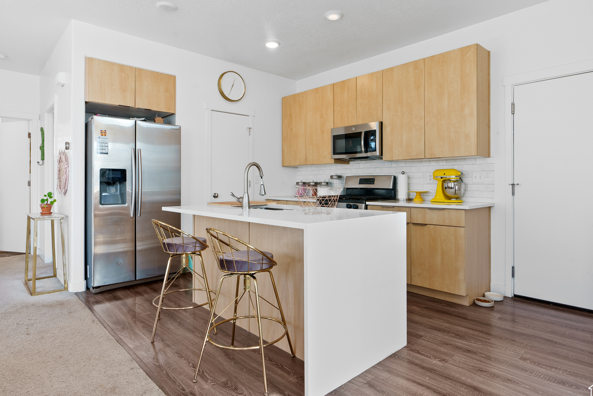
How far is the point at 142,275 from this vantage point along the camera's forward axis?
383 centimetres

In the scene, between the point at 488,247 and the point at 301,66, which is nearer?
the point at 488,247

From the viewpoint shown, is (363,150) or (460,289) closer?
(460,289)

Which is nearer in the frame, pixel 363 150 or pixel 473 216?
pixel 473 216

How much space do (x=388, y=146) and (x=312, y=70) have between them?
6.13ft

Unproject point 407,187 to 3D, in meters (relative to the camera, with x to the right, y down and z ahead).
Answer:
(1.26, -0.12, 4.04)

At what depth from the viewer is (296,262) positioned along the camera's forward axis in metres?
2.16

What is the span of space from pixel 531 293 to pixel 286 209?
7.97 feet

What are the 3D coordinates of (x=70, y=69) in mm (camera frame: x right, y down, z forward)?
(-2290, -1307, 3623)

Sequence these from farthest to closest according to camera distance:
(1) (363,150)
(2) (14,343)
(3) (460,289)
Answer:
1. (1) (363,150)
2. (3) (460,289)
3. (2) (14,343)

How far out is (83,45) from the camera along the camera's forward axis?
360cm

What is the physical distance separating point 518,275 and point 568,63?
1.92 meters

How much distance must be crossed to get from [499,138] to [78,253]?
434cm

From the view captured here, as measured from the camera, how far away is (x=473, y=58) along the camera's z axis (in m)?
3.24

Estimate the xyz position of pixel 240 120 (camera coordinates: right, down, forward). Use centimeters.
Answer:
(-78, -108, 494)

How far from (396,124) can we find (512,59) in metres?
1.21

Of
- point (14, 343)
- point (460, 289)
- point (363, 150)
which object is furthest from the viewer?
point (363, 150)

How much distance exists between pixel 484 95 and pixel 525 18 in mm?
740

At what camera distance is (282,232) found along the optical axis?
2.24 metres

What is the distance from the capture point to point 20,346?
2421 mm

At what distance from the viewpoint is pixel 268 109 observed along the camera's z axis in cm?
526

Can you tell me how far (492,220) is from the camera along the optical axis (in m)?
3.49

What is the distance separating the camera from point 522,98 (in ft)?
10.7
